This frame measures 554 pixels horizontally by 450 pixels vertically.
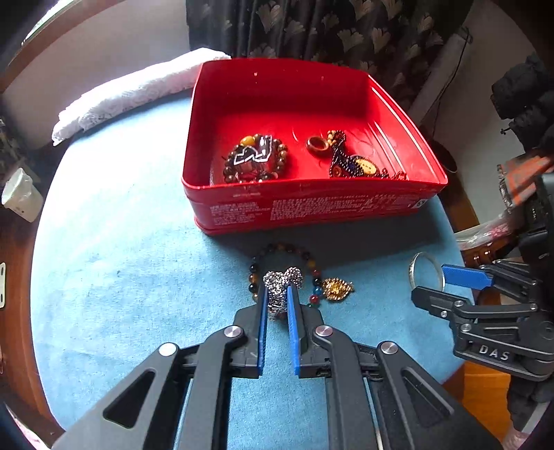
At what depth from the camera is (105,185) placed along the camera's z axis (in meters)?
0.184

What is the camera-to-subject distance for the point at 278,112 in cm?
26.2

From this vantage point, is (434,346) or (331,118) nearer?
(434,346)

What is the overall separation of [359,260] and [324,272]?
3.8 centimetres

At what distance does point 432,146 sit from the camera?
835 millimetres

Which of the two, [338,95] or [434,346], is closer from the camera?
[434,346]

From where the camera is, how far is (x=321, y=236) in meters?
0.193

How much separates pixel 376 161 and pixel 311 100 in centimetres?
14.6

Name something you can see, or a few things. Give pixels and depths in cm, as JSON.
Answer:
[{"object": "round table", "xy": [144, 277], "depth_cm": 15.6}]

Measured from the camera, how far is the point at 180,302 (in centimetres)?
15.3

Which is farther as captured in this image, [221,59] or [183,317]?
[221,59]

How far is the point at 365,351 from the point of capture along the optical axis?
66mm

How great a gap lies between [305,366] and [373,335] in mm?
130

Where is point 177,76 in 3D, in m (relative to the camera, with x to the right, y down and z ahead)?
(-0.155, -0.248, 0.235)

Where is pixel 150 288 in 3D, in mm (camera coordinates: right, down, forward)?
(-107, 45, 153)

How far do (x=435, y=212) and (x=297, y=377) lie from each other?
0.861 feet

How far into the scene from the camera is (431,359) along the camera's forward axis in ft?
0.490

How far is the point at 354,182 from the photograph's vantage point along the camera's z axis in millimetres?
139
